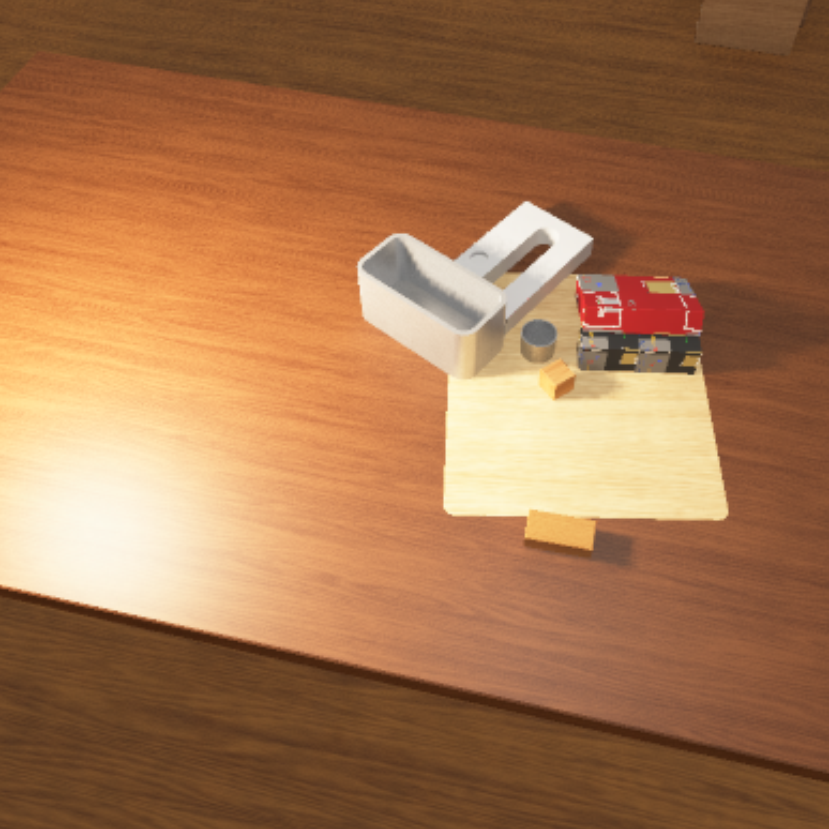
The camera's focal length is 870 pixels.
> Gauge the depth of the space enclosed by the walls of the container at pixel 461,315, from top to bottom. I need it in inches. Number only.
2.8
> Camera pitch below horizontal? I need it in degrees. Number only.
55
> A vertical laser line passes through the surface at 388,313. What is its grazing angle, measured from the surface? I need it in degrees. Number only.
0
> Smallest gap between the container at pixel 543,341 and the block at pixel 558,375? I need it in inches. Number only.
0.8
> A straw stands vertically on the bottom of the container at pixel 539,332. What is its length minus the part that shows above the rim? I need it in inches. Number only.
1.1
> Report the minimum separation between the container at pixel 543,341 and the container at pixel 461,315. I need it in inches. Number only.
0.7
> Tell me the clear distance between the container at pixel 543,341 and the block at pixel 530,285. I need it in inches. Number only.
0.8
